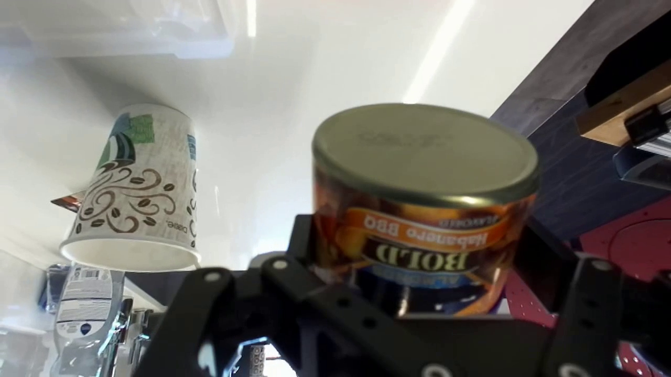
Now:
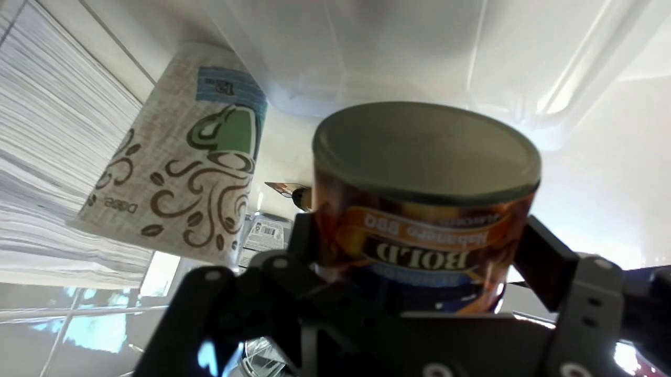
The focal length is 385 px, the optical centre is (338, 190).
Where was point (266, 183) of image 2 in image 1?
[51, 200]
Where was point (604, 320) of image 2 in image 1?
on the gripper
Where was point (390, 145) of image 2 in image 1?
moved
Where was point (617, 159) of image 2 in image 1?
[299, 67]
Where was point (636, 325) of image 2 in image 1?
on the gripper
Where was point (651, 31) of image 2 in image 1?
out of view
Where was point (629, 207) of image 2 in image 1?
hidden
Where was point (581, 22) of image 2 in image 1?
out of view
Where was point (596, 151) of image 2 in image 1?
[279, 61]
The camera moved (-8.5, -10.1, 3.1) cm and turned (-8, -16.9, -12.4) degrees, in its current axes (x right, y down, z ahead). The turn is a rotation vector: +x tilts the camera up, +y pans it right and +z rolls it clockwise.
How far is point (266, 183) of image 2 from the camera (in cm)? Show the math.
Match in image 1: (51, 200)
Lens distortion: small
Corrected for the turn = (51, 200) rotated by (8, 16.9, 12.4) degrees = (205, 106)
Parallax in y = 106 - 183 = -77 px
Pixels from centre = 106 - 190 = -84 px
Depth = (focal length * move down - pixels from centre * move ahead) / parallax = (385 * (-10.1) - (-84) * 3.1) / (-77) = (-3888.5 - (-260.4)) / (-77) = -3628.1 / (-77) = 47.1 cm
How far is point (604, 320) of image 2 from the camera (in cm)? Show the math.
Match in image 1: it moves with the camera, so can't triangulate
Depth by eye ≈ 8.6 cm
